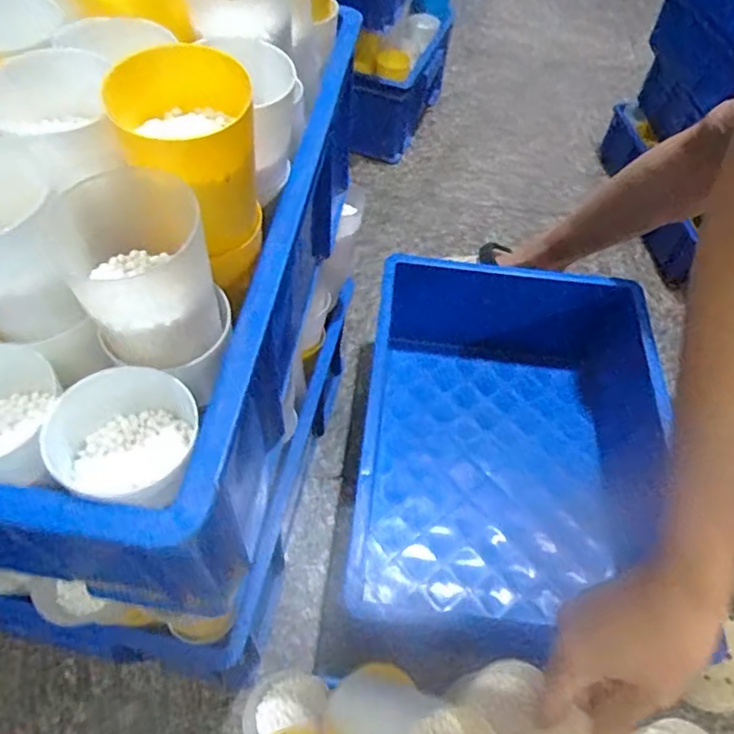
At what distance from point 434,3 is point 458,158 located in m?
0.289

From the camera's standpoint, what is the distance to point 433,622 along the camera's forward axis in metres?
0.664

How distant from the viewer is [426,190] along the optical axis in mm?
1109

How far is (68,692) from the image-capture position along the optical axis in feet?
1.992

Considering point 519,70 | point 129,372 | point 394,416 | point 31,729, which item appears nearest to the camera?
point 129,372

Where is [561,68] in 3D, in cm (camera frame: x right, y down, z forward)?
(46.9, -72.1, 140.4)

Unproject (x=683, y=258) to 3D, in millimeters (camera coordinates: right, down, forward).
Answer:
(511, -176, 938)

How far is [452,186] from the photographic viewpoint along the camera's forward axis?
1124mm

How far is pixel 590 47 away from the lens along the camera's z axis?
145.7cm

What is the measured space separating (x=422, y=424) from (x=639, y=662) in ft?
1.716

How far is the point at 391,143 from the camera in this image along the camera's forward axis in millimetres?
1140

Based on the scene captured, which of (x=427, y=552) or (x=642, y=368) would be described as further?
(x=642, y=368)

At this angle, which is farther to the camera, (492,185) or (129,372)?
(492,185)

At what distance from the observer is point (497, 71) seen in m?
1.367

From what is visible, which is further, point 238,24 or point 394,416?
point 394,416

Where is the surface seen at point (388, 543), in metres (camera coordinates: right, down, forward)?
(0.026, 0.216, 0.711)

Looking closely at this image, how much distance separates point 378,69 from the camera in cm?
102.1

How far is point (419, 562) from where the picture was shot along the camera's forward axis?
700 millimetres

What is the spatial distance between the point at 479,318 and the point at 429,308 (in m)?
0.079

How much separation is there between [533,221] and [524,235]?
0.048m

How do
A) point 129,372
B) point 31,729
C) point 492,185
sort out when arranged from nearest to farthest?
1. point 129,372
2. point 31,729
3. point 492,185

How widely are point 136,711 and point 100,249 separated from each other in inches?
21.12

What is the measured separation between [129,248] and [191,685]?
517 mm
